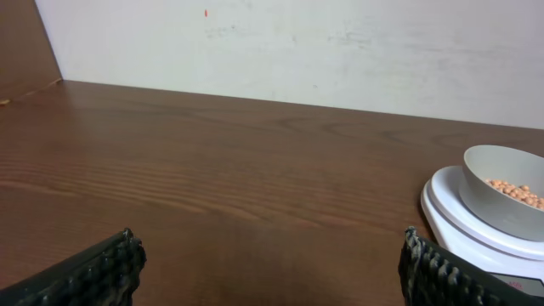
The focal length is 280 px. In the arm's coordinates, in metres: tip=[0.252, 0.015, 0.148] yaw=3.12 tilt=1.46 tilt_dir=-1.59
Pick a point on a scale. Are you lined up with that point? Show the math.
Scale: pixel (507, 255)
Going straight down, the gripper lands: below the image
Offset right in the image ~ 0.238 m
Offset up in the image ~ 0.112 m
Image right, in the arm's axes = (cos(yaw), sin(yaw)) = (cos(3.12), sin(3.12)) = (-1.000, 0.022)
Image up, in the arm's axes = (-sin(yaw), cos(yaw)) = (-0.022, -1.000)
Move = offset right * image right + offset up * image up = 0.238 * (-1.000, 0.022) + 0.112 * (-0.022, -1.000) = (-0.240, -0.107) m
Target = tip + move = (0.252, 0.015) + (-0.240, -0.107) = (0.012, -0.092) m
Length of the move = sqrt((-0.240)**2 + (-0.107)**2) = 0.263 m
Lined up (within 0.02 m)? 0.263 >= 0.02, so no
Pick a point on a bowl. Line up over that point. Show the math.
Bowl: pixel (494, 161)
Going straight down, the gripper lands: below the image
Offset right in the image ~ 0.270 m
Offset up in the image ~ 0.210 m
Image right, in the arm's axes = (cos(yaw), sin(yaw)) = (cos(3.12), sin(3.12)) = (-1.000, 0.022)
Image up, in the arm's axes = (-sin(yaw), cos(yaw)) = (-0.022, -1.000)
Move = offset right * image right + offset up * image up = 0.270 * (-1.000, 0.022) + 0.210 * (-0.022, -1.000) = (-0.275, -0.204) m
Target = tip + move = (0.252, 0.015) + (-0.275, -0.204) = (-0.023, -0.189) m
Length of the move = sqrt((-0.275)**2 + (-0.204)**2) = 0.342 m
Lined up to begin with (within 0.02 m)? 0.342 >= 0.02, so no
